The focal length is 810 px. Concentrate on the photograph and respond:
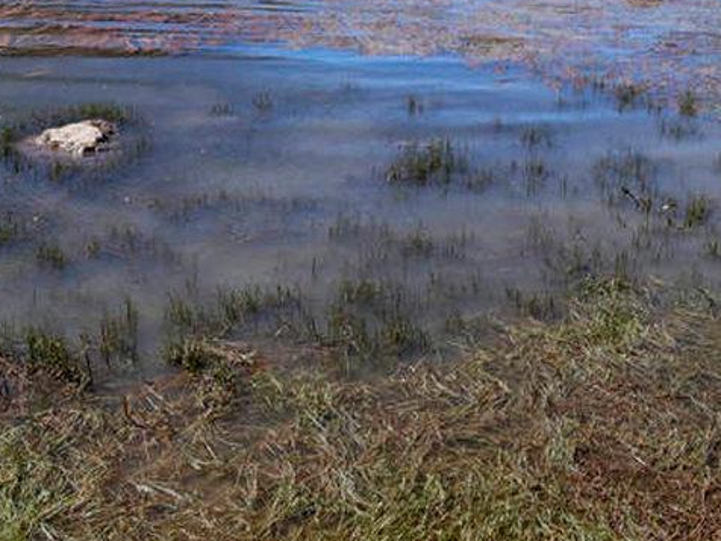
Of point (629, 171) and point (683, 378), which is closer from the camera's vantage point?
point (683, 378)

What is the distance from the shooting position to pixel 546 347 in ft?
24.7

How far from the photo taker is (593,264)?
9343 mm

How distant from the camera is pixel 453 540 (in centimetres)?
525

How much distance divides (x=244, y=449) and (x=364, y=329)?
2.11 meters

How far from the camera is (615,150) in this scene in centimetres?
1357

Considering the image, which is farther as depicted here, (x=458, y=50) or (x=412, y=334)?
(x=458, y=50)

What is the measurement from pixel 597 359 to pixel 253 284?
11.2 feet

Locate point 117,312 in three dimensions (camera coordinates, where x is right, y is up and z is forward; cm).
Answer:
(-238, -40, 783)

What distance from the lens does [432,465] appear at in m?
5.92

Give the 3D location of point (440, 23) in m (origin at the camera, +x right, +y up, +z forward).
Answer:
(2.49, 7.83, 25.30)

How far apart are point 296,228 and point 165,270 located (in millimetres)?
1912

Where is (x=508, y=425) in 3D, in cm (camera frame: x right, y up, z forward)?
(110, -115, 643)

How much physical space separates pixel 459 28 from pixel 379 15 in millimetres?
3040

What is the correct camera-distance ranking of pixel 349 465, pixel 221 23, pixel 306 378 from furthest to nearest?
pixel 221 23, pixel 306 378, pixel 349 465

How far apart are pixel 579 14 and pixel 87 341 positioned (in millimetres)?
24776

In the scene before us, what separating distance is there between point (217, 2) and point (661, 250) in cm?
2214

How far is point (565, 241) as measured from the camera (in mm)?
9997

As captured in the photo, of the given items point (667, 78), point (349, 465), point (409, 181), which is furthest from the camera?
point (667, 78)

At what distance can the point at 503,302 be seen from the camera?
8.45m

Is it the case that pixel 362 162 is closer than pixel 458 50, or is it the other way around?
pixel 362 162

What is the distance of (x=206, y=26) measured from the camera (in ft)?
76.6

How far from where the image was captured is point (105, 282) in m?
8.39
